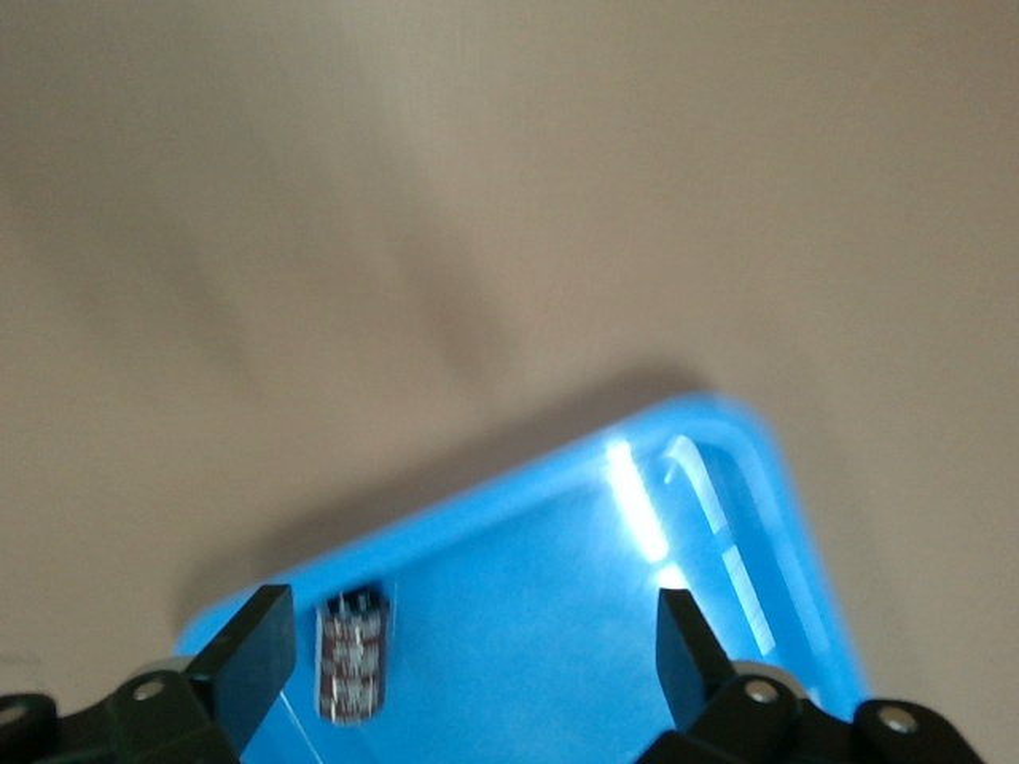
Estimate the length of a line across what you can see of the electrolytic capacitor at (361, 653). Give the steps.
Physical span ≈ 2.9 cm
Endpoints: (316, 652), (387, 655)
Apparent span = sqrt((387 - 316)^2 + (655 - 652)^2) = 71 px
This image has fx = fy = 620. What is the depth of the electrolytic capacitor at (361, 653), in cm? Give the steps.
Distance = focal length * physical span / apparent span = 620 * 2.9 / 71 = 25.3 cm
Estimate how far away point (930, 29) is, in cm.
25.4
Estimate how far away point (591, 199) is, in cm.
25.5
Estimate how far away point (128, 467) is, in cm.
25.8
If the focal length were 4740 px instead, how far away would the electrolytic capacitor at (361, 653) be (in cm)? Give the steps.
Distance = focal length * physical span / apparent span = 4740 * 2.9 / 71 = 193.6 cm
